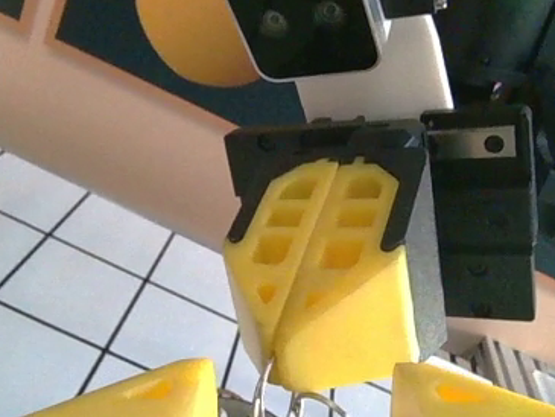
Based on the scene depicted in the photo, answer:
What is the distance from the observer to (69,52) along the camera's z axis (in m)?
0.676

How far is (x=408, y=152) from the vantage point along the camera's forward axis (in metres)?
0.170

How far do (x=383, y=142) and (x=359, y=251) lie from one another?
4.2 centimetres

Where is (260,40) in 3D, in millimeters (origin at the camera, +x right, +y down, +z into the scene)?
(-5, -53, 187)

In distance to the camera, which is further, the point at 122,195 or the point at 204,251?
the point at 122,195

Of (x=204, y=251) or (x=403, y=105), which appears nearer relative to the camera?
(x=403, y=105)

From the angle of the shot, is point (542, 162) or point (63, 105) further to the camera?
point (63, 105)

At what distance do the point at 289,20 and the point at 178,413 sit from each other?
0.436 ft

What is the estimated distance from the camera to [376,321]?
0.144 meters

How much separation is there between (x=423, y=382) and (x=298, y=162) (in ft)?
0.363

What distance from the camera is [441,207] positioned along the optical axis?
194 mm

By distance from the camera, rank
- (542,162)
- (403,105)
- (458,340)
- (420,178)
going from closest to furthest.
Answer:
(420,178)
(403,105)
(542,162)
(458,340)

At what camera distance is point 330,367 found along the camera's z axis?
142 mm

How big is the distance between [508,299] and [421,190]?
0.194 ft

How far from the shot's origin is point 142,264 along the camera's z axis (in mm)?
598

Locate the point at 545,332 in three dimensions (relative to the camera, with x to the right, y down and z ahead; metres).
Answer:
(0.341, 0.157, 0.764)

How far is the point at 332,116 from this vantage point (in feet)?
0.695

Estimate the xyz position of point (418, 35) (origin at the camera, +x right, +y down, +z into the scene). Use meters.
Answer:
(0.043, -0.053, 0.180)

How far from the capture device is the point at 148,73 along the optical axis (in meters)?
0.678

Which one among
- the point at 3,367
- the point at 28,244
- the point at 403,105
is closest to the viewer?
the point at 403,105

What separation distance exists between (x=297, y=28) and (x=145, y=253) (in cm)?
46.6

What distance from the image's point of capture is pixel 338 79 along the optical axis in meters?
0.200

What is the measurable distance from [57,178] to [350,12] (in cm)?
54.2
